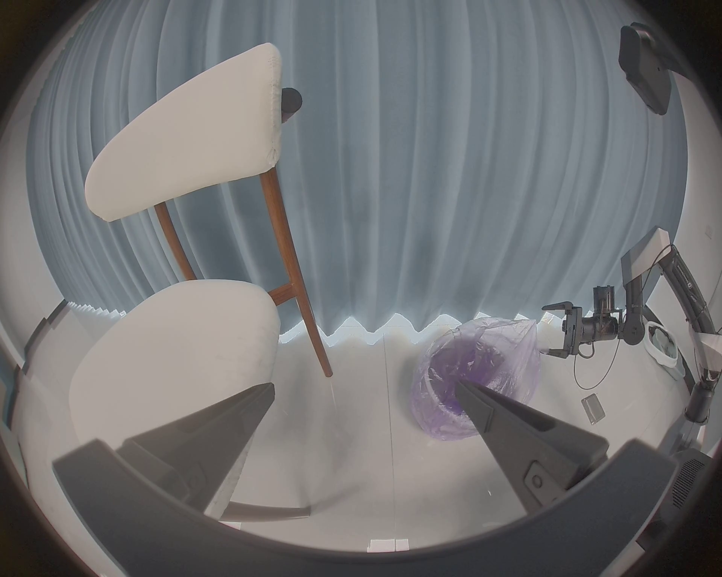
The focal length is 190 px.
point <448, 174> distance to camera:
398mm
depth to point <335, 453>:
430mm
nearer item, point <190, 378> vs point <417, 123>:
Point <190, 378>
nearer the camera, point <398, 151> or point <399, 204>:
Point <398, 151>
